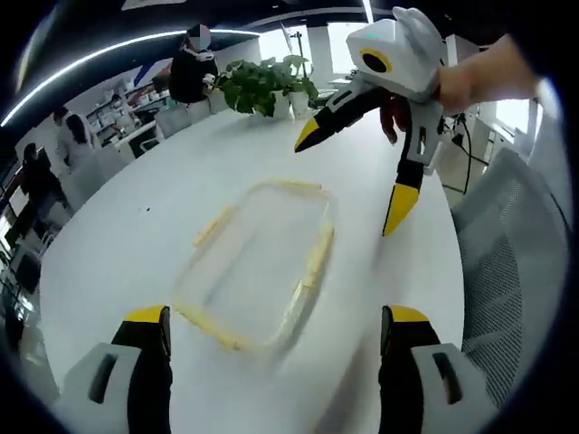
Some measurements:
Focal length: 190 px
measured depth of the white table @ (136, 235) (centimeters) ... 31.0
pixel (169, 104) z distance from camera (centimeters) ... 241.5
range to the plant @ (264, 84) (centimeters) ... 55.0
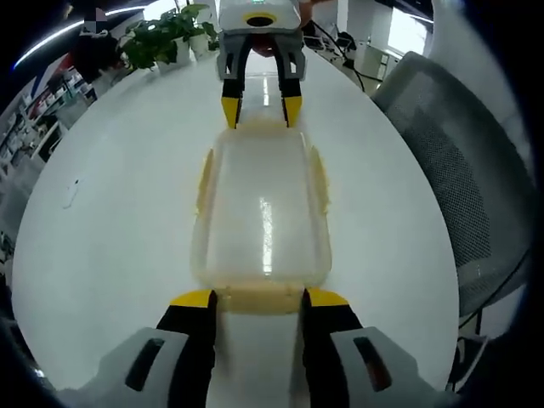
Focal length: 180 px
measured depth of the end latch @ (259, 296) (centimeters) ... 11.5
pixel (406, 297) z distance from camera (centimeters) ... 11.3
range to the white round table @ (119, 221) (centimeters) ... 15.8
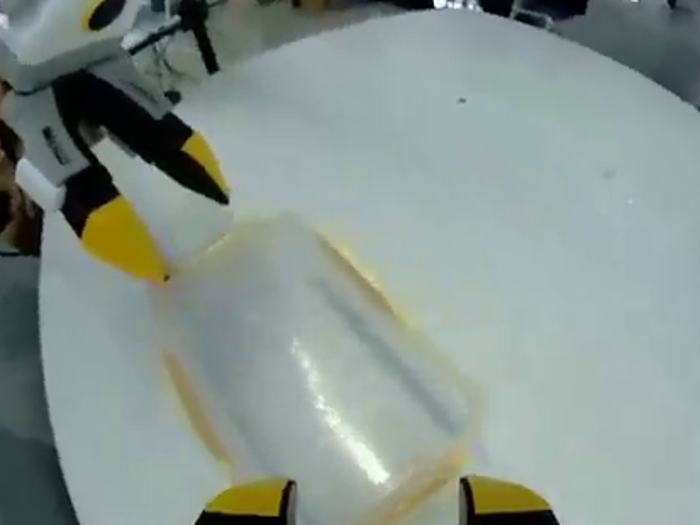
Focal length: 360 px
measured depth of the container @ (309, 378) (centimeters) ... 22.6
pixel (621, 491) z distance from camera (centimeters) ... 14.3
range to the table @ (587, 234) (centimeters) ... 27.2
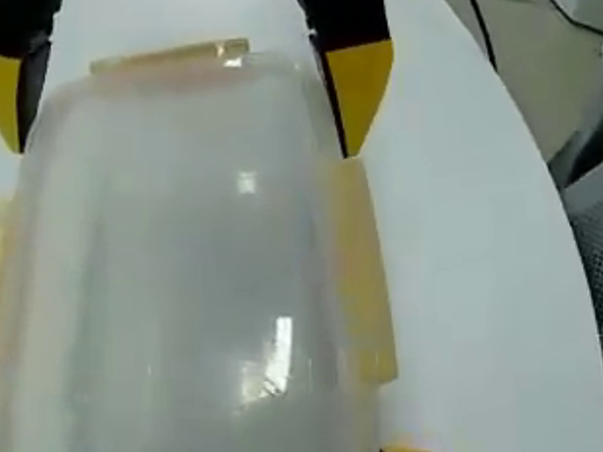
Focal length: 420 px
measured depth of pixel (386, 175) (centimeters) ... 21.3
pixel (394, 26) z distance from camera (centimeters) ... 27.4
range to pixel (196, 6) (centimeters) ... 28.0
